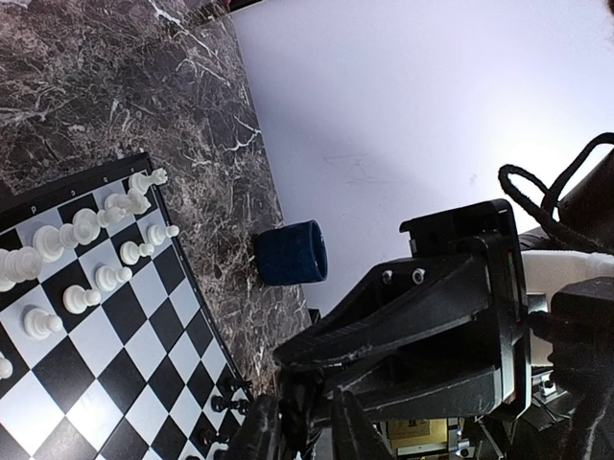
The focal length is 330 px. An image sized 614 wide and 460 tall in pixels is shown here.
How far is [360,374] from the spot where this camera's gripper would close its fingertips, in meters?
0.045

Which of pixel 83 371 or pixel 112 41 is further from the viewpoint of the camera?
pixel 112 41

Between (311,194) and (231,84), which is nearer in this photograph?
(231,84)

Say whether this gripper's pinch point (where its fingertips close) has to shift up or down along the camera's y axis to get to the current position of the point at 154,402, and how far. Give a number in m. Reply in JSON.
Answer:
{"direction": "down", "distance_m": 0.065}

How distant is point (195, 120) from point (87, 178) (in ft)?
0.684

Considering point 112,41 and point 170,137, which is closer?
point 112,41

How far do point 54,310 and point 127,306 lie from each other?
2.30 inches

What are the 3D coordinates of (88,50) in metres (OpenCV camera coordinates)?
(-0.169, -0.146, 0.200)

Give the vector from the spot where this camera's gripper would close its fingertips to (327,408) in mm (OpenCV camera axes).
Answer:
(7, 7, 9)

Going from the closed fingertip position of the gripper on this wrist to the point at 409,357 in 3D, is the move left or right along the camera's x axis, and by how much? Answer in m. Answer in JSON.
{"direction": "right", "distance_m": 0.049}

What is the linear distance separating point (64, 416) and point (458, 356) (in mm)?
196

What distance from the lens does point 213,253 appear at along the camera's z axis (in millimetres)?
352

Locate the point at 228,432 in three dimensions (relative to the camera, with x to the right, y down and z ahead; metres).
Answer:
(-0.065, 0.189, 0.265)

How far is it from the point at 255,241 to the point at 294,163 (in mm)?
261

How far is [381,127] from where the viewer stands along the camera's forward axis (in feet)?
2.061

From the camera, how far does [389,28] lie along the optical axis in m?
0.574

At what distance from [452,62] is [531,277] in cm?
61.9

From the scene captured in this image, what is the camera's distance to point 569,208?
13.4 cm

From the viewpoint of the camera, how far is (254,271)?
1.483 feet

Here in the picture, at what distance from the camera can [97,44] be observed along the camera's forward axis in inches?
8.21

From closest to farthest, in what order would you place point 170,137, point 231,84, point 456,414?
point 456,414 → point 170,137 → point 231,84

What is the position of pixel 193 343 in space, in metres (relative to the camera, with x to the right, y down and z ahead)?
(-0.088, 0.094, 0.256)

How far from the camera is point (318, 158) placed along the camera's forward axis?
667mm

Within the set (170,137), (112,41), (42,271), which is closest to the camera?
(42,271)

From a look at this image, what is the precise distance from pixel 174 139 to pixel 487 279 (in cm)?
30.8

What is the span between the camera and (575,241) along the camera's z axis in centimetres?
10.0

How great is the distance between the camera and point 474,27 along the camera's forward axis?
534 millimetres
